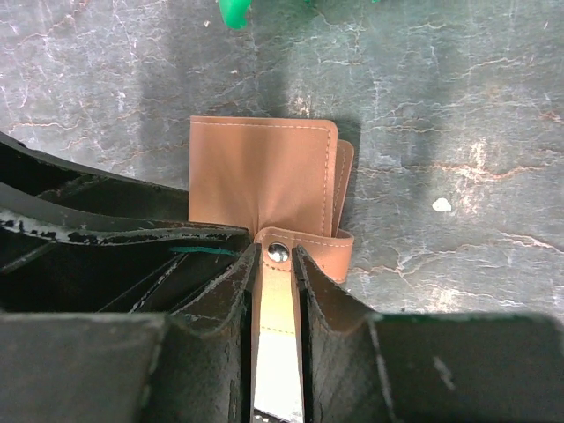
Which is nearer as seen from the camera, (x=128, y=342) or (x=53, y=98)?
(x=128, y=342)

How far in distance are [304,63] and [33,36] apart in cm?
17.0

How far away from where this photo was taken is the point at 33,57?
20.7 centimetres

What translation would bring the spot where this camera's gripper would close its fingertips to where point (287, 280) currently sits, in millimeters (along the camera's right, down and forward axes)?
(5, 14, 10)

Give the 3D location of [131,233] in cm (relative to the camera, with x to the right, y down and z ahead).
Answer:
(-4.8, 0.7, 11.0)

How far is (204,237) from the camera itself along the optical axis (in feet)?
0.444

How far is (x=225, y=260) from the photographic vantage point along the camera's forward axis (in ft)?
0.490

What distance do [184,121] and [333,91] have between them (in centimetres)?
8.0

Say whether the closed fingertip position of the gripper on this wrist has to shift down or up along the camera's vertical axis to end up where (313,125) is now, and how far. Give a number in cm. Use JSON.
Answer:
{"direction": "up", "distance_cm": 5.3}

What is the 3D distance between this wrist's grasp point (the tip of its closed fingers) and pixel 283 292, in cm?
2.4

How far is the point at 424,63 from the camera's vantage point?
0.136 m

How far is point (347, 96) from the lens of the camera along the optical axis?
5.88 inches

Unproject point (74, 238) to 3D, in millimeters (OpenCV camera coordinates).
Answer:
(-56, 7, 93)

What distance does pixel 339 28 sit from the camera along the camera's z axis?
0.471 ft

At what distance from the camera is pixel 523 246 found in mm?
140

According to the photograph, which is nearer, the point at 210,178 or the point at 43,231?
the point at 43,231

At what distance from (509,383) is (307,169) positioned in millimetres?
118

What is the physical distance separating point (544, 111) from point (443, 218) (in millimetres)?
53

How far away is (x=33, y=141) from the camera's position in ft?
0.743

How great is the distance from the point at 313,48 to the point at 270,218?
7.6cm

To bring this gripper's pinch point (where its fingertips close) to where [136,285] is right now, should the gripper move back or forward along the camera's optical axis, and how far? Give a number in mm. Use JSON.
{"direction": "back", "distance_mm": 27}

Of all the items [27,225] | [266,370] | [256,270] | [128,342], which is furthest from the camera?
[266,370]

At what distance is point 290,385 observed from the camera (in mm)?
203

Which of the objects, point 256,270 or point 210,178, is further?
point 210,178

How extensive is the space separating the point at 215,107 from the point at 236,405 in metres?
0.140

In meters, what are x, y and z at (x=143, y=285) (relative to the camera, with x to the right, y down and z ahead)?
(-0.050, 0.026, 0.124)

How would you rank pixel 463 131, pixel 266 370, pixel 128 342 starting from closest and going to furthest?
1. pixel 128 342
2. pixel 463 131
3. pixel 266 370
